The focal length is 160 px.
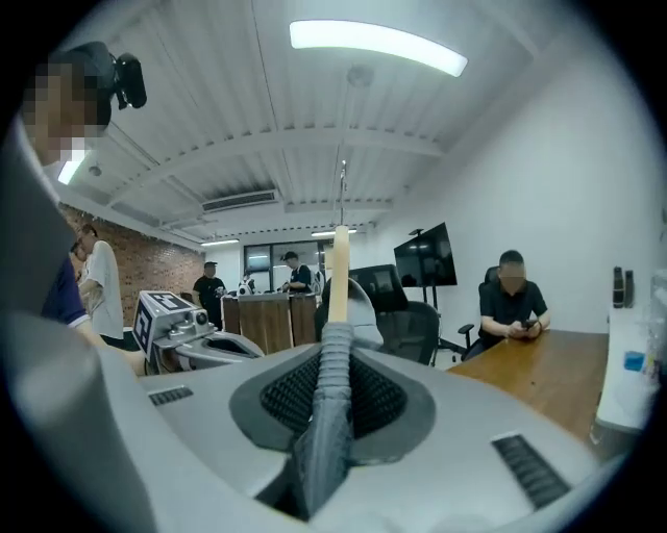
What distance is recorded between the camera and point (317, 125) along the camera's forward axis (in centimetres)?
137.9

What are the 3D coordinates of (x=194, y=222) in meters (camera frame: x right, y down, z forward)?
(-2.961, -0.917, 2.590)

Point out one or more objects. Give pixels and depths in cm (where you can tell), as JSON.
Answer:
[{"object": "grey fabric", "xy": [325, 385], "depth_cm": 7.8}, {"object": "wooden hanger", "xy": [341, 272]}]

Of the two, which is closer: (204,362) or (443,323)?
(204,362)

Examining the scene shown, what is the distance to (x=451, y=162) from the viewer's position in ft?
5.013

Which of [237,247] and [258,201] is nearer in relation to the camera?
[258,201]

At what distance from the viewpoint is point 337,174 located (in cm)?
231.0

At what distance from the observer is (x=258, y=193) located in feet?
7.229

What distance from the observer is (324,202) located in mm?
3215

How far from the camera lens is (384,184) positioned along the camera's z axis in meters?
2.675

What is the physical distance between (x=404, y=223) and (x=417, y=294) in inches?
54.14

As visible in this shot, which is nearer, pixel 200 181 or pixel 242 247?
pixel 200 181

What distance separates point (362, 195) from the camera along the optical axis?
301.9 cm

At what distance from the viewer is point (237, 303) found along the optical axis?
189.7 centimetres

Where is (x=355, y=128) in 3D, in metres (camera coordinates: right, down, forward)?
(0.233, -1.567, 1.451)

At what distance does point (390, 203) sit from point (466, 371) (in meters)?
3.487

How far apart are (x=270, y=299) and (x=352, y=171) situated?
7.370 ft

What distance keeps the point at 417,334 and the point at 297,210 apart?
10.576 ft
